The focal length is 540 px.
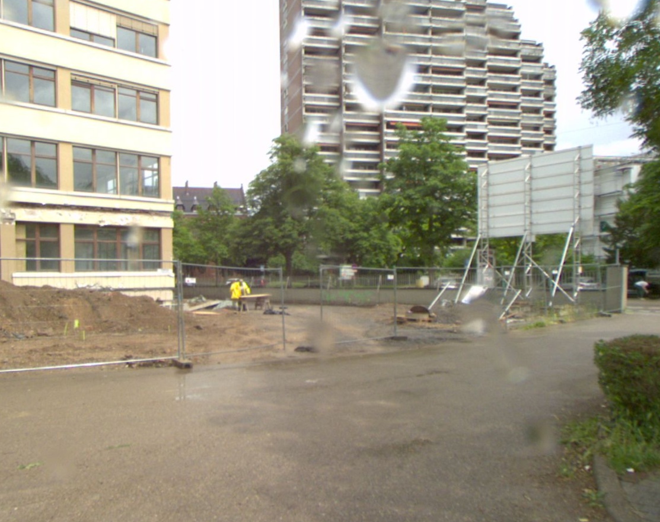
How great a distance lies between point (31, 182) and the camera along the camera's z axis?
30.7 meters

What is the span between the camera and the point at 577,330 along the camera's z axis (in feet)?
63.6

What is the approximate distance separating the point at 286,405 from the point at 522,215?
813 inches

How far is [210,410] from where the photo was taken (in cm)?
701

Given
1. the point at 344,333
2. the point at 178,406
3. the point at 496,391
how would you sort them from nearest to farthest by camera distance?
1. the point at 178,406
2. the point at 496,391
3. the point at 344,333

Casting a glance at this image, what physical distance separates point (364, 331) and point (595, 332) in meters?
7.24

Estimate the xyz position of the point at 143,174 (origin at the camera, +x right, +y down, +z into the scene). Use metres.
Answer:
(-10.80, -4.89, 29.91)

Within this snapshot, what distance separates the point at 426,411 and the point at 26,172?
3145 cm

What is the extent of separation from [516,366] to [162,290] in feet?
76.0

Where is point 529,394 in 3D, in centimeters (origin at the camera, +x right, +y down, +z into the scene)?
(296, 207, 862)

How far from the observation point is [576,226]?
23692mm

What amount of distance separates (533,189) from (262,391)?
67.0ft

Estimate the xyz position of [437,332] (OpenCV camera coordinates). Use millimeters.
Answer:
(3349, 2386, 18159)

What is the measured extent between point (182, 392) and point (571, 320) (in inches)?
626

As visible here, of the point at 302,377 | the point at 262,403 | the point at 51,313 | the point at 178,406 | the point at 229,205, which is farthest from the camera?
the point at 229,205

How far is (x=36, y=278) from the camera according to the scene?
25.3 meters

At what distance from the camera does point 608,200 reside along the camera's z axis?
57505 millimetres

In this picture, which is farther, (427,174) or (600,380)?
(427,174)

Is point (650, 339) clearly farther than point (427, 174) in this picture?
No

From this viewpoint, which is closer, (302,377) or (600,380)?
(600,380)

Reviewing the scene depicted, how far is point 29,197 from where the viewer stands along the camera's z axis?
2515 cm

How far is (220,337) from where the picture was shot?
15.7 metres

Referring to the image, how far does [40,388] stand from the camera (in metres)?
8.26
